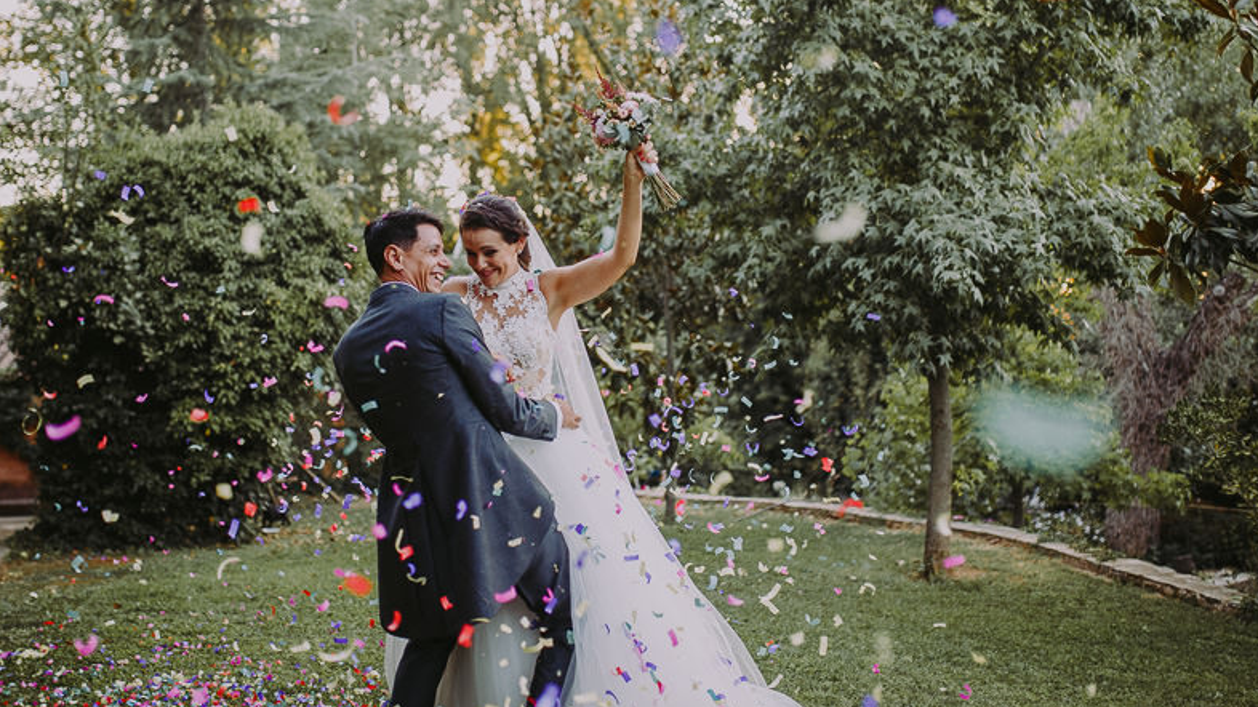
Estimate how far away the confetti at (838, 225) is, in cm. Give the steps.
Endpoints: (815, 241), (867, 210)
Physical size ~ 38.9 cm
Size in the image = sqrt((867 - 815)**2 + (241 - 210)**2) = 61 px
Focal length ~ 1160 px
Depth = focal length * physical size / size in the image = 1160 * 38.9 / 61 = 739.7 cm
